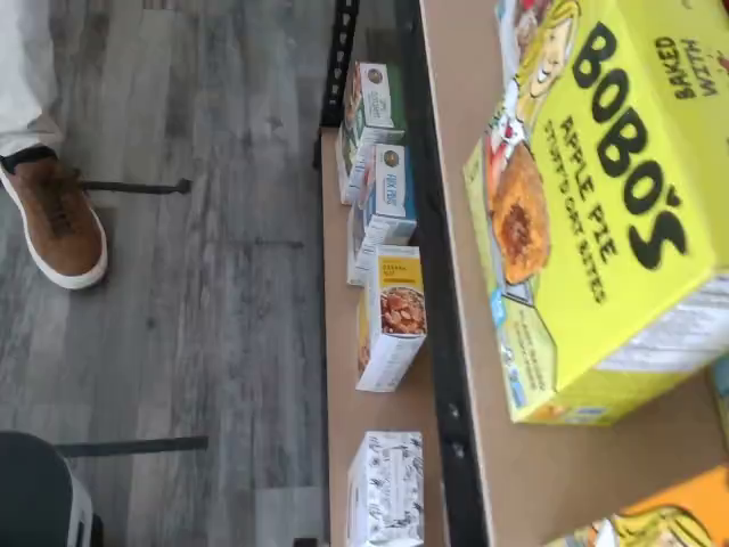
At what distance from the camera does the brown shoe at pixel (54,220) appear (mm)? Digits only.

1095

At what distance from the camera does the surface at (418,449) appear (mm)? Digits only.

783

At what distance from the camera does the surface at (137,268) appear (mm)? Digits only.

1142

